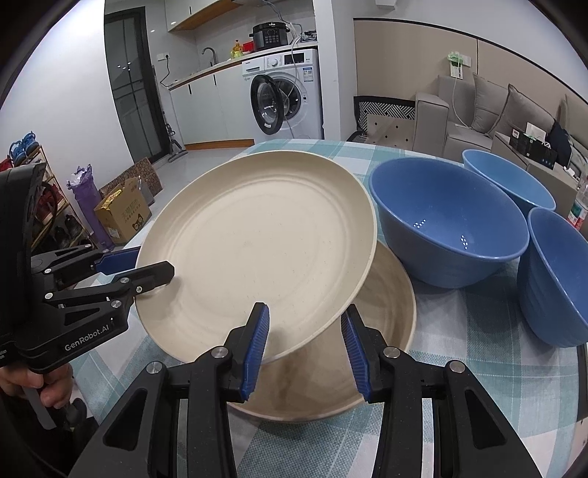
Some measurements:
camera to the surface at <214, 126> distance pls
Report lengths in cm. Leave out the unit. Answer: 190.6
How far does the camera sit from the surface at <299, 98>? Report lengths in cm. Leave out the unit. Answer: 132.1
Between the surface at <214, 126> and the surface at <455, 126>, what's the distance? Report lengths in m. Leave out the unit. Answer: 2.153
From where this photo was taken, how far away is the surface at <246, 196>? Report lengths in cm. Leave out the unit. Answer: 20.8
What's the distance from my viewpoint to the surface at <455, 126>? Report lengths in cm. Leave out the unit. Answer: 106.5
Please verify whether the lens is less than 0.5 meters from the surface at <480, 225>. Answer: yes
